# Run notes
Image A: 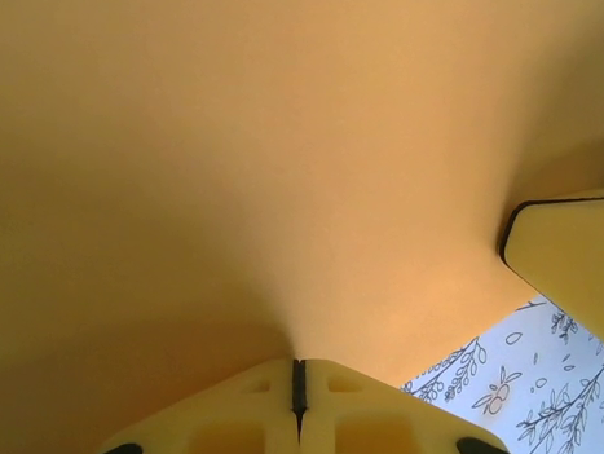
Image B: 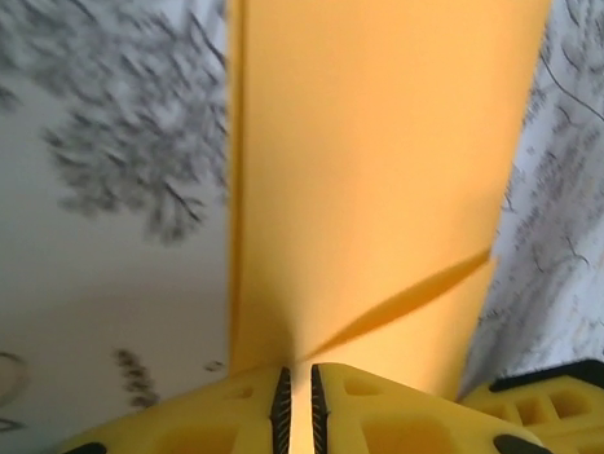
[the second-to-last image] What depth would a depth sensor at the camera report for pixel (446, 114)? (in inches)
The range from the camera to pixel (446, 114) is 4.1 inches.
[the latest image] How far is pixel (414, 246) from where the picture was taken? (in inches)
The camera sees pixel (414, 246) at a depth of 4.6 inches.
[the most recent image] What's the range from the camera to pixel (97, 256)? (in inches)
Pixel (97, 256) sits 2.4 inches from the camera.
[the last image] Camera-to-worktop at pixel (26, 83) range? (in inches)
By my estimate, the worktop at pixel (26, 83) is 1.9 inches from the camera.
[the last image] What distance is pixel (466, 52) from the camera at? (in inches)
The z-distance from the camera to pixel (466, 52) is 4.1 inches.
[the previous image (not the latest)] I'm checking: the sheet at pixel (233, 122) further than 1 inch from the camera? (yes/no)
yes
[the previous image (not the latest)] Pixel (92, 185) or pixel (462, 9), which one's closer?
Of pixel (462, 9) and pixel (92, 185), the shallower in depth is pixel (92, 185).
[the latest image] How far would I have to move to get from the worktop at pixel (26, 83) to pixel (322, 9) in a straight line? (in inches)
The actual distance between the worktop at pixel (26, 83) and pixel (322, 9) is close to 1.7 inches.
